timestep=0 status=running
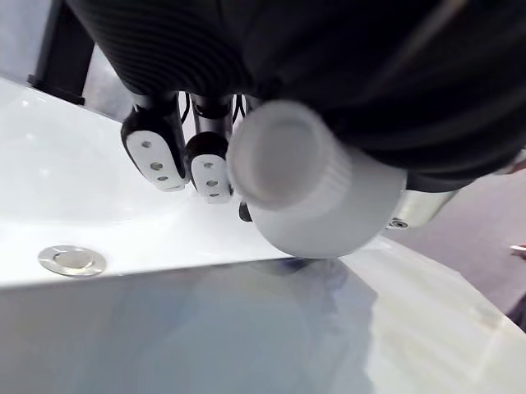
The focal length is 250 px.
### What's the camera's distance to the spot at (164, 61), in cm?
6.7 cm

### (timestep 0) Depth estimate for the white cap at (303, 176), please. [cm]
6.7 cm

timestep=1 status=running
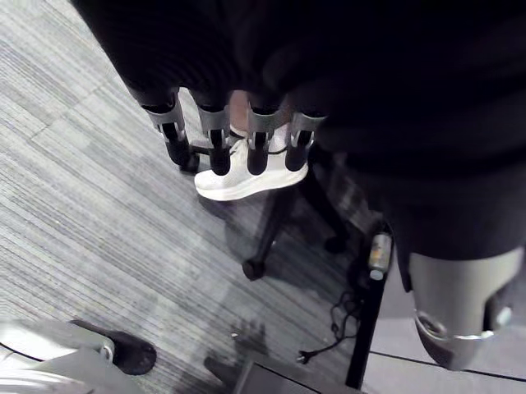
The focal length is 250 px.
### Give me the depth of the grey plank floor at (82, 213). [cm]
57.3 cm

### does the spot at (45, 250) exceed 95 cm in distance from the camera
nope

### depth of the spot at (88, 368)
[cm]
26.1 cm

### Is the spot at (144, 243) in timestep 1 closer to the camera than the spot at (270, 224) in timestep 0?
nope

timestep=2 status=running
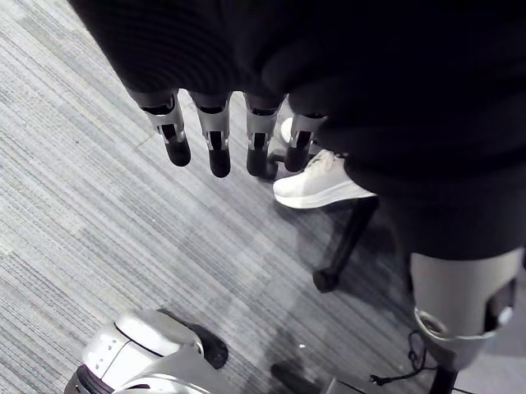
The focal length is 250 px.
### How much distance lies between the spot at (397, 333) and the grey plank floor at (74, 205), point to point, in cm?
91.1 cm

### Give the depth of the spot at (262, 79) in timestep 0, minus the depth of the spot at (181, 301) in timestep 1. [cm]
-54.9 cm

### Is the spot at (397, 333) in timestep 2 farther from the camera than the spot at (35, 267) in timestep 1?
yep

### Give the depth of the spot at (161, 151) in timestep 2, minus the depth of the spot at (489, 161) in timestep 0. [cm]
61.1 cm

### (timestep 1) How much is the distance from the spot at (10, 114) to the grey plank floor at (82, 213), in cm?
27.2 cm

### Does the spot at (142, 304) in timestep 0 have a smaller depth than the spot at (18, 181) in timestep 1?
yep

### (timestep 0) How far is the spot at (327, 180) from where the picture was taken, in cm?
6.7 cm

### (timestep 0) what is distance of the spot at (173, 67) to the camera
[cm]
6.9 cm

